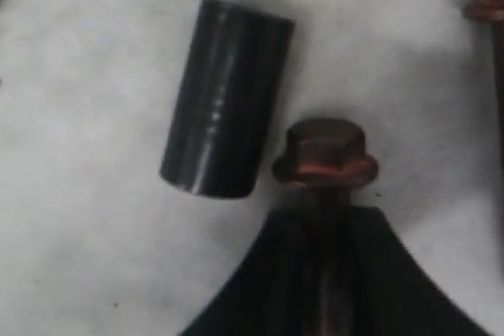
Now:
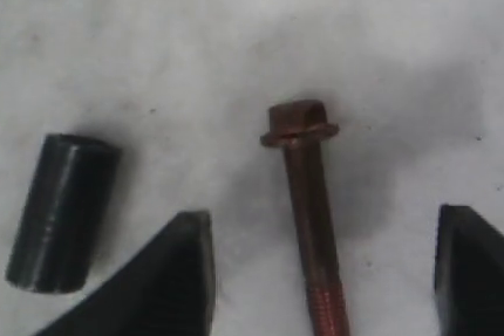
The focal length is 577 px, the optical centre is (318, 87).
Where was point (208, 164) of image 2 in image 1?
[386, 44]
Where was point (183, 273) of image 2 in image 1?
on the gripper
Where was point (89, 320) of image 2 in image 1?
on the gripper
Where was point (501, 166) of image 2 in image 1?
out of view
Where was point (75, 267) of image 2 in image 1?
[245, 166]
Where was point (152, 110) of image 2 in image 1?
out of view
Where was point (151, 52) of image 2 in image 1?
out of view
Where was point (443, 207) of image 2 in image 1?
on the gripper
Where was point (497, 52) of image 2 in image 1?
out of view
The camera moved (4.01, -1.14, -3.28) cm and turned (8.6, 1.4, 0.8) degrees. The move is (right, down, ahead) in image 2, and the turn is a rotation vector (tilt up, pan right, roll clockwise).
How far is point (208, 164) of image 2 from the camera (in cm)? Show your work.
Match in image 1: (386, 44)
Lens distortion: small
Without the rotation = (386, 44) rotated by (-8.6, -1.4, -0.8) degrees = (372, 130)
Parallax in x = 372 − 208 = 164 px
Pixels from centre = 372 − 318 = 54 px
Depth = (focal length × move right − pixels from centre × move ahead) / parallax = (577 × 4.01 − 54 × (-3.28)) / 164 = (2313.77 − (-177.12)) / 164 = 2490.89 / 164 = 15.2 cm
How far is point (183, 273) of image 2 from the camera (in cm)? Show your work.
Match in image 1: it moves with the camera, so can't triangulate
Depth ≈ 9.5 cm
